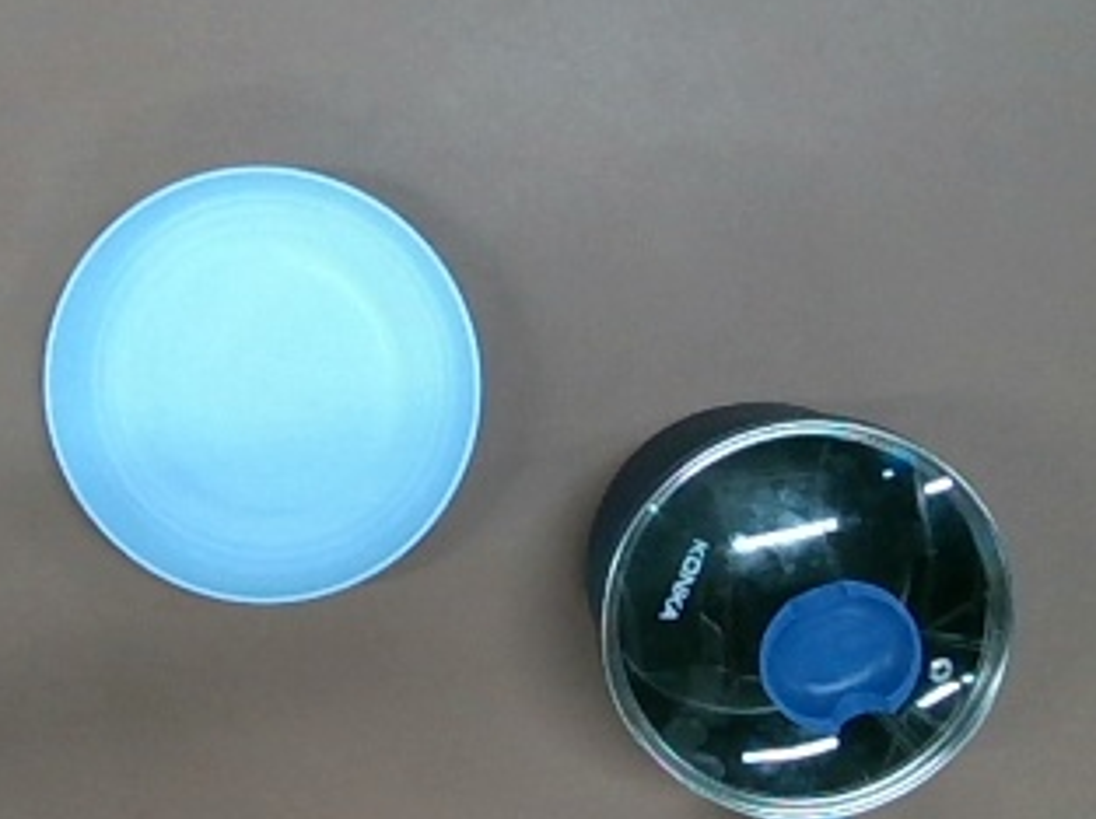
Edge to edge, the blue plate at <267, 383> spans 7.9 inches.
